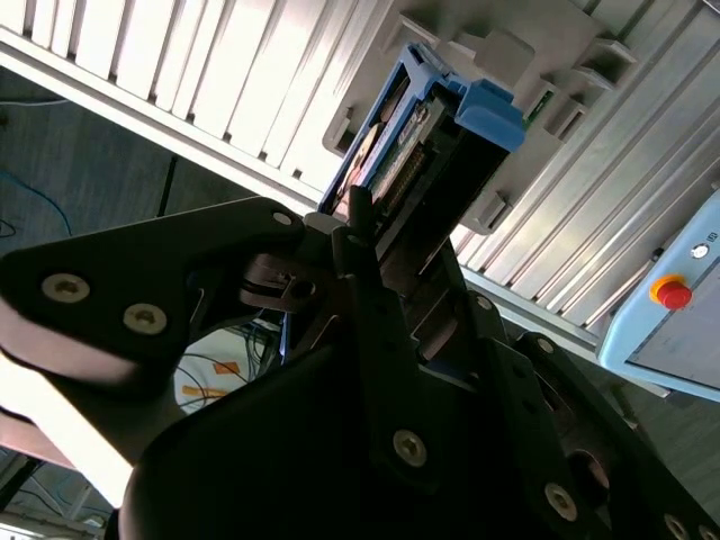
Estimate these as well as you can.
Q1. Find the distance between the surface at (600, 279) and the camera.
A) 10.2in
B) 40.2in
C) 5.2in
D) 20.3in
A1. D)

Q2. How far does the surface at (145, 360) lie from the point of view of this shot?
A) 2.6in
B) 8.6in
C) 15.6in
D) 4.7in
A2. A)

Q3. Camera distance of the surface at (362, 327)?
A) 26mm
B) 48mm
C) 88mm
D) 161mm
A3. C)

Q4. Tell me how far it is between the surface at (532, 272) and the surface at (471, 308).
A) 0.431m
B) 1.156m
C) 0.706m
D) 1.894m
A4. A)

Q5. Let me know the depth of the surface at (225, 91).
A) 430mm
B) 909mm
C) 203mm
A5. A)

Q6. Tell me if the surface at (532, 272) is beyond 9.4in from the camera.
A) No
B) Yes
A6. B)

